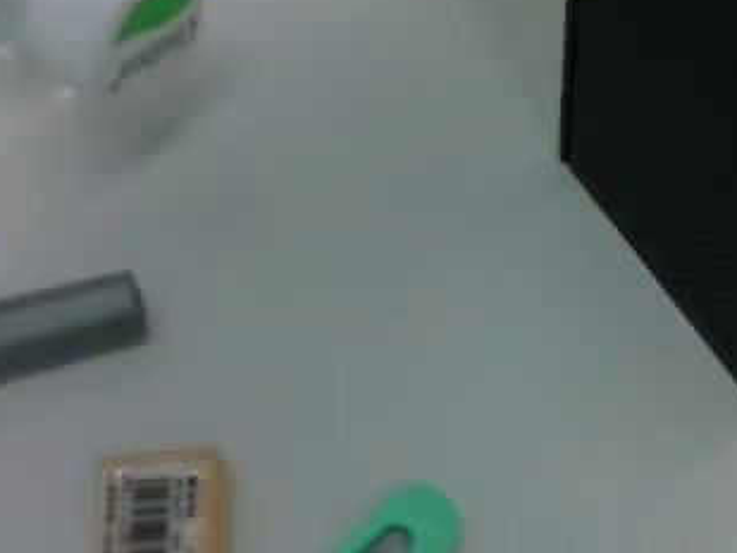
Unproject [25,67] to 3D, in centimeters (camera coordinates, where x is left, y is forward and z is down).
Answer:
(7.2, 32.3, -4.4)

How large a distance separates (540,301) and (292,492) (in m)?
0.061

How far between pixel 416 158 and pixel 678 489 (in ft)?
0.295

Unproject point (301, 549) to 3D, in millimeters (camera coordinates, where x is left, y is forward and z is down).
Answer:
(12, 264, 50)

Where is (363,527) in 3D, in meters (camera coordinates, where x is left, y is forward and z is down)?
(0.001, 0.258, 0.045)

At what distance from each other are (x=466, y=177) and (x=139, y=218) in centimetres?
6.7

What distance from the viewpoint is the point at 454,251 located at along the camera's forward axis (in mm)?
292

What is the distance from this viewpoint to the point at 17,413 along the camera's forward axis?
0.282m

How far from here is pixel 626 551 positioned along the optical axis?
0.844 feet

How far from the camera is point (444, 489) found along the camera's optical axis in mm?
266

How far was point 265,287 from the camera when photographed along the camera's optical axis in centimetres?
29.1

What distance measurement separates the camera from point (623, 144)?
10.40 inches

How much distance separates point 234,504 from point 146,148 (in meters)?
0.083

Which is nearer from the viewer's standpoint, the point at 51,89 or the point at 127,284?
the point at 127,284

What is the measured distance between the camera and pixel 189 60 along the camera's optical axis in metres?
0.321

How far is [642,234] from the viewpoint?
27.9 centimetres

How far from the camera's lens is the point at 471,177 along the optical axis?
0.300 m

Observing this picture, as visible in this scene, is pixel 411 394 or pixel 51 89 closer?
pixel 411 394

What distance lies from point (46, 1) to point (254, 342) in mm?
74
